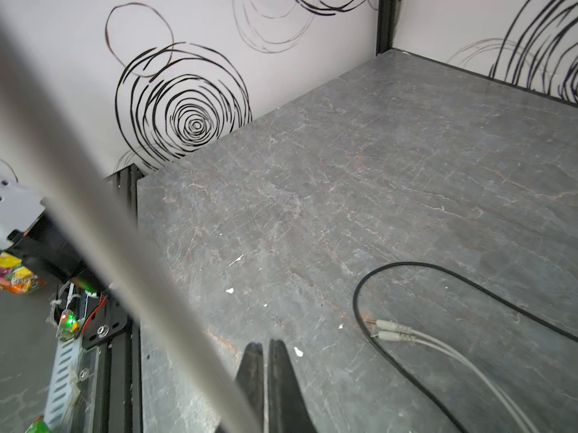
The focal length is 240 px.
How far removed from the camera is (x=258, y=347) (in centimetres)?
9.2

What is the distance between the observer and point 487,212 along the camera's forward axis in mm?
330

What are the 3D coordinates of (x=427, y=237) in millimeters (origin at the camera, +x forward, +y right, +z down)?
(325, 171, 24)

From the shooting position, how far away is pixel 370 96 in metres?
0.536

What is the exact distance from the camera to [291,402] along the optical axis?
0.210 ft

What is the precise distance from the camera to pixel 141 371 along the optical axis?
0.938 ft

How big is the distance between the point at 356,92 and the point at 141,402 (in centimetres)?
63.3

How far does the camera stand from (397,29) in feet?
2.149

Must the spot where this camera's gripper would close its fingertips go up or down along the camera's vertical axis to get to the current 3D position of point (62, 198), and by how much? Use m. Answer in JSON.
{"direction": "up", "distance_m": 0.052}

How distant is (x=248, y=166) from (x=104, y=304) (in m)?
0.325

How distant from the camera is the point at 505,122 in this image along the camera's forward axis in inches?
16.35

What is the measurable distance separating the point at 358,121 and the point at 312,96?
156 millimetres

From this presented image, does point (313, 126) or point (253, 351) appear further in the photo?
point (313, 126)

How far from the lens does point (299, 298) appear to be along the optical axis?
307 millimetres

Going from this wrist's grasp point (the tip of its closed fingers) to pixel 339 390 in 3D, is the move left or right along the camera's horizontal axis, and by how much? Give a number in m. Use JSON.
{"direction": "right", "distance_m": 0.060}

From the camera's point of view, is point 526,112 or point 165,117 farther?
point 165,117

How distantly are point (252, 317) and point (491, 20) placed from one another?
25.58 inches

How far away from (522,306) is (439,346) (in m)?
0.090

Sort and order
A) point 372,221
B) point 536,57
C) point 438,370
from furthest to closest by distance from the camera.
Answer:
1. point 536,57
2. point 372,221
3. point 438,370

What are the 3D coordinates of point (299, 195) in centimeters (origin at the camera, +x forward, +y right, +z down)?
(40.8, 1.5, -3.3)

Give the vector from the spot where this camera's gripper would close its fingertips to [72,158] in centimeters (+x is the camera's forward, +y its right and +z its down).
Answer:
(-5.8, -2.4, -5.9)

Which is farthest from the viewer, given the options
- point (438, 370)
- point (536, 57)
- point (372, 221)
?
point (536, 57)

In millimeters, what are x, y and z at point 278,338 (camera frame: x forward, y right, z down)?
(283, -14, 133)

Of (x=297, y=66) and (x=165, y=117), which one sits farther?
(x=297, y=66)

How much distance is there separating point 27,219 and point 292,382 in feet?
1.127

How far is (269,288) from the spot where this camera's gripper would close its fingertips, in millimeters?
231

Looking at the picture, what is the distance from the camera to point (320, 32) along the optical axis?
0.601m
